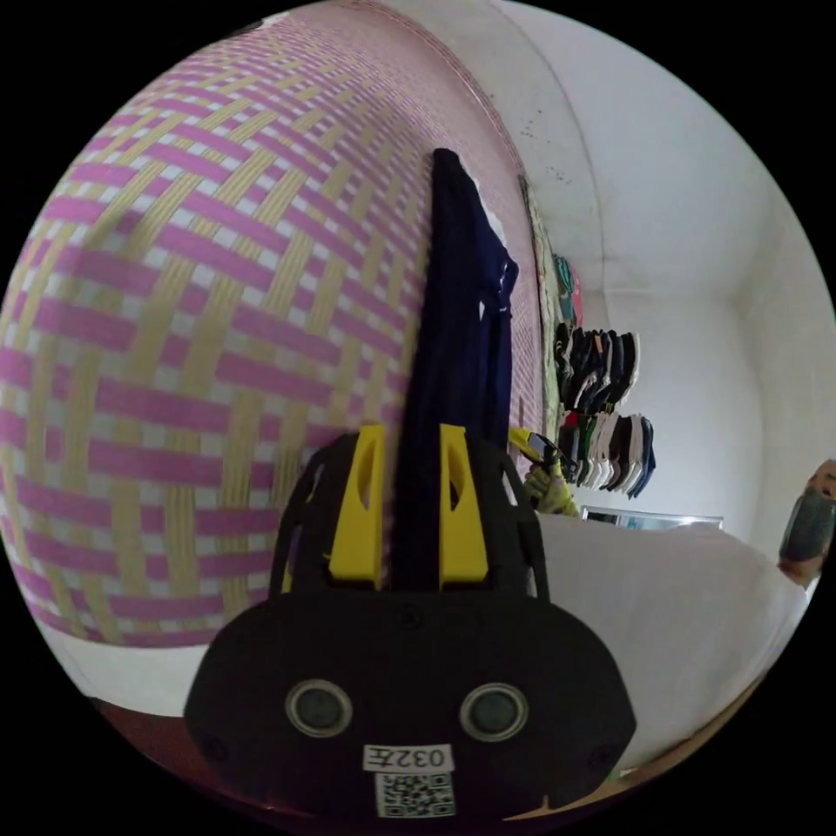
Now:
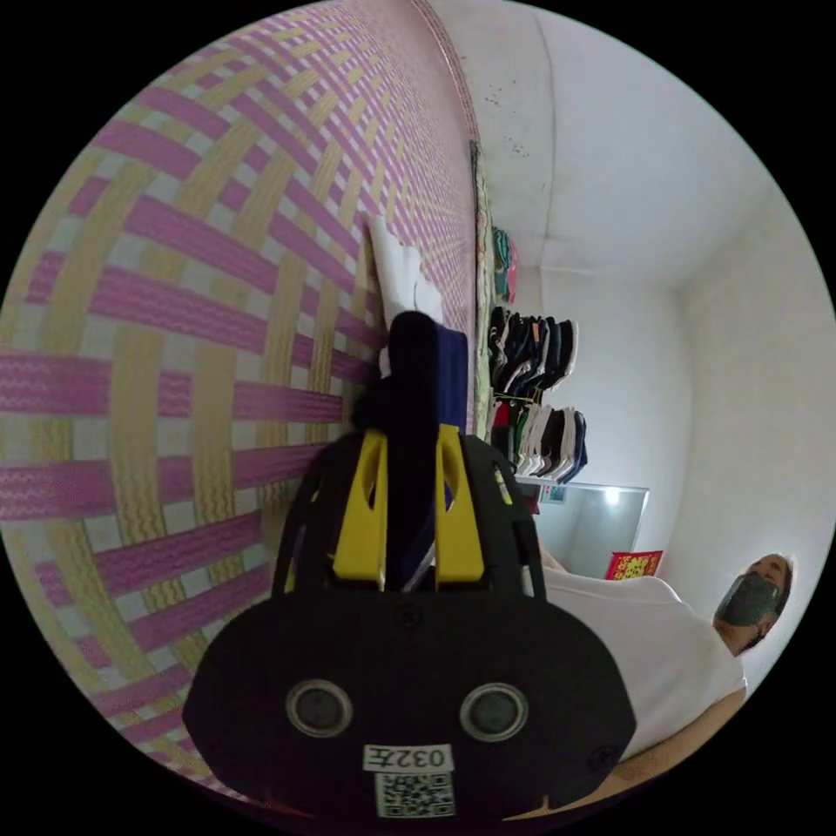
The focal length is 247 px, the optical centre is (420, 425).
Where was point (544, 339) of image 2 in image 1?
[607, 350]
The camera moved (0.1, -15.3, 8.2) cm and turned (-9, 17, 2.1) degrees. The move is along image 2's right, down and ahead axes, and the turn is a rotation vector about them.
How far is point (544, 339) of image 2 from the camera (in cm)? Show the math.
In image 1: (607, 350)
Lens distortion: too large to triangulate
Estimated depth ≈ 101.3 cm
